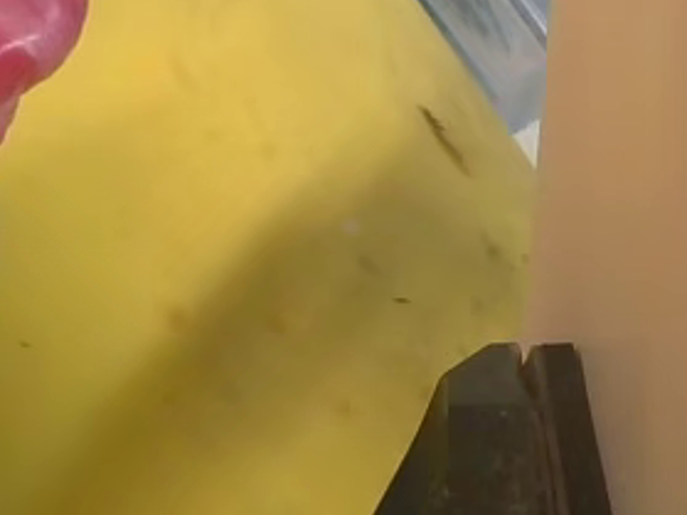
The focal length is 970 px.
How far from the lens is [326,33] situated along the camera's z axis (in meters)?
0.34

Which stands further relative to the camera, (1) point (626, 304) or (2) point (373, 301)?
(2) point (373, 301)

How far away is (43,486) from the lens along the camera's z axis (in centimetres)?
15.9

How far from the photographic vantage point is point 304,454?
21.2cm

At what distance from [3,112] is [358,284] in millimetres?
156

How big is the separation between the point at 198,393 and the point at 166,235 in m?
0.04

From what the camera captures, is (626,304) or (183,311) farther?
(183,311)

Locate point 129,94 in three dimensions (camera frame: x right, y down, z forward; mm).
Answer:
(-49, -38, 236)

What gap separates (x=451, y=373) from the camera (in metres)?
0.08

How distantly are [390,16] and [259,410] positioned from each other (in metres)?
0.25

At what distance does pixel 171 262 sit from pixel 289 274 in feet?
0.13

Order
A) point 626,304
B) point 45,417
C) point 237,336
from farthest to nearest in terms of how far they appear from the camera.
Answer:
point 237,336
point 45,417
point 626,304

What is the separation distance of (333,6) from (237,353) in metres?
0.19

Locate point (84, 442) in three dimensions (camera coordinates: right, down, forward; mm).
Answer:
(-43, 32, 170)

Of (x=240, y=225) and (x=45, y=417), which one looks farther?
(x=240, y=225)

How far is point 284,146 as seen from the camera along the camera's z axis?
10.94 inches

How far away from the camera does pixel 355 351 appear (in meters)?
0.25

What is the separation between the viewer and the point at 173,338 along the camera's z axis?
20.3 cm

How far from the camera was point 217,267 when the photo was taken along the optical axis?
0.23 m

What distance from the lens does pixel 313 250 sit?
260 millimetres

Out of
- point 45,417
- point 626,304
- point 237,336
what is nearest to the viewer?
point 626,304

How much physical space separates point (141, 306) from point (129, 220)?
0.02m

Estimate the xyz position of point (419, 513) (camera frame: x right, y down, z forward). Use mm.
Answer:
(5, 18, 65)
